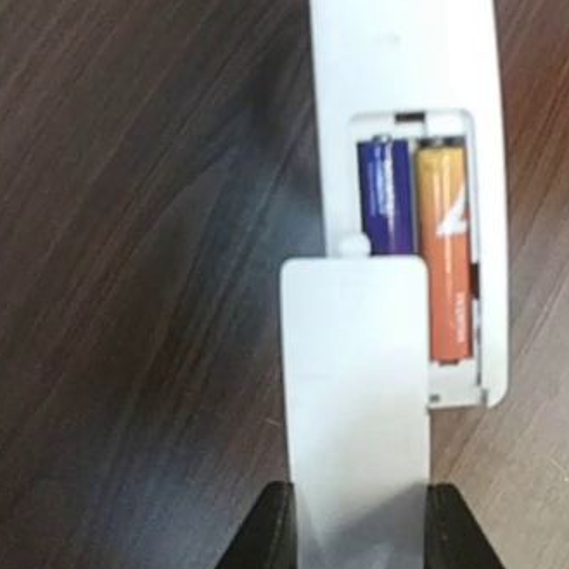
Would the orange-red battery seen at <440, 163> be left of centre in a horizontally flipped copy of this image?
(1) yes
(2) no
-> 1
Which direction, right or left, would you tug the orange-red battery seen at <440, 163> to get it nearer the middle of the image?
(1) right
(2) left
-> 2
